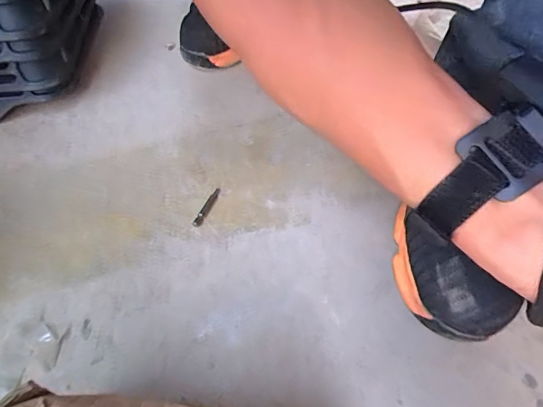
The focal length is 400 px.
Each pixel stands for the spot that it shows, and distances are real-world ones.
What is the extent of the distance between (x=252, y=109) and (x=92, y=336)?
1.009 ft

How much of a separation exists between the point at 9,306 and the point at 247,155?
270 millimetres

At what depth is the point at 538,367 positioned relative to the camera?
0.320 metres

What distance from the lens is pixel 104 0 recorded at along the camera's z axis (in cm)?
58.7

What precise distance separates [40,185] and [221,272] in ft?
0.726

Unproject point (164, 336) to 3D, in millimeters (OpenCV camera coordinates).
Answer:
(-87, 108, 317)

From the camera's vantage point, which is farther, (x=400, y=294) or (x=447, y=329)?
(x=400, y=294)

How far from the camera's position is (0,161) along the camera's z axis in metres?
0.413

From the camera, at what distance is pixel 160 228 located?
0.377 metres

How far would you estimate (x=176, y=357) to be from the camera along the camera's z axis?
1.009 ft

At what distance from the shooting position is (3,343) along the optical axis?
0.305m

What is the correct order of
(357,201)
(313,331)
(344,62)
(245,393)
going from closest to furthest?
(344,62)
(245,393)
(313,331)
(357,201)

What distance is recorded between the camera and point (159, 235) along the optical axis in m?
0.374

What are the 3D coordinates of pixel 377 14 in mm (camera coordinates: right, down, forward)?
(58, -104, 223)

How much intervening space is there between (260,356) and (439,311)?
14.0cm

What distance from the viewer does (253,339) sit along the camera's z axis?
320 mm

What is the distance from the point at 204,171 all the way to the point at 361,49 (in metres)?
0.246

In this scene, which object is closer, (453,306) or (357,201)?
(453,306)

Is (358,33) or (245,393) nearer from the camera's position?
(358,33)

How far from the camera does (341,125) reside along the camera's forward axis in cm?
21.6

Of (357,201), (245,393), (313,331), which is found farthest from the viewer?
(357,201)

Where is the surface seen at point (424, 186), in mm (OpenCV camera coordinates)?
(74, -8, 200)

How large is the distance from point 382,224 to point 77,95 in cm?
39.4
